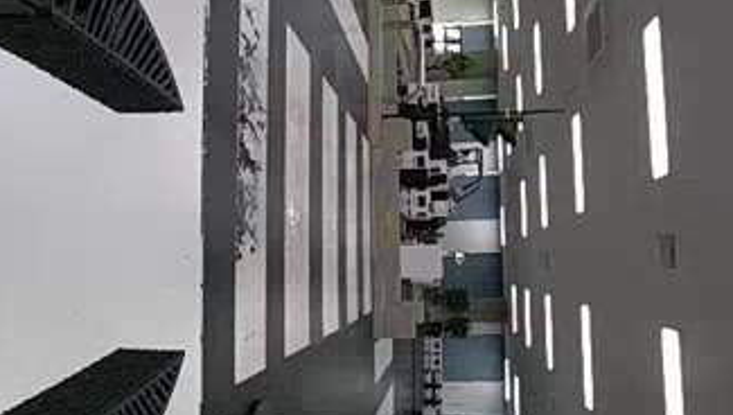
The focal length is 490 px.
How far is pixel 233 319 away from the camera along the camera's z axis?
238.6 cm

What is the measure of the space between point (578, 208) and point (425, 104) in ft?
12.520

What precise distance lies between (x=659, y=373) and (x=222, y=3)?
410.4 centimetres

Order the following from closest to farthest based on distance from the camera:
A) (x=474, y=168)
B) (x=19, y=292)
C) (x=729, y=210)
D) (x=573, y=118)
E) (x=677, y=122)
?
(x=19, y=292) < (x=729, y=210) < (x=677, y=122) < (x=573, y=118) < (x=474, y=168)

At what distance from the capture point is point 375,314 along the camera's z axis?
655.2 centimetres

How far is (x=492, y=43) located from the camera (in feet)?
38.803

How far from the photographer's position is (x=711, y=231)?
313.7cm

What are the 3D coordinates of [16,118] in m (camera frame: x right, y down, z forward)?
(-0.279, -0.071, 0.384)

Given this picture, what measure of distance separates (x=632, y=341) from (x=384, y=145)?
12.800 feet

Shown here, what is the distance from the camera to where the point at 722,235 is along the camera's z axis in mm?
3001

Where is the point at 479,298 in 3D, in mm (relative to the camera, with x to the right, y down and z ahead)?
(2928, 2392, 12768)

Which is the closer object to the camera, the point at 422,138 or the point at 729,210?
the point at 729,210

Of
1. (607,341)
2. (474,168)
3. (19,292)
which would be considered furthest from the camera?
(474,168)

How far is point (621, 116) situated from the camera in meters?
4.782

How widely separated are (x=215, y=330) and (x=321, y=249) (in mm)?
1864

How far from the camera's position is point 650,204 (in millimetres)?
4096

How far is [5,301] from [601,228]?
229.21 inches

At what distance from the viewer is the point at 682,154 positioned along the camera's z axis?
139.02 inches

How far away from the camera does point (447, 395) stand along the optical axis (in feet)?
41.885

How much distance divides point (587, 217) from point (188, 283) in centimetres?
609.3

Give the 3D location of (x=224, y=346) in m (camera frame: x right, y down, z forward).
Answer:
(-0.671, 0.655, 2.266)

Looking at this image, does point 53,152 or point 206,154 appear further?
point 206,154

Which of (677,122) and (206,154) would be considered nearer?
(206,154)
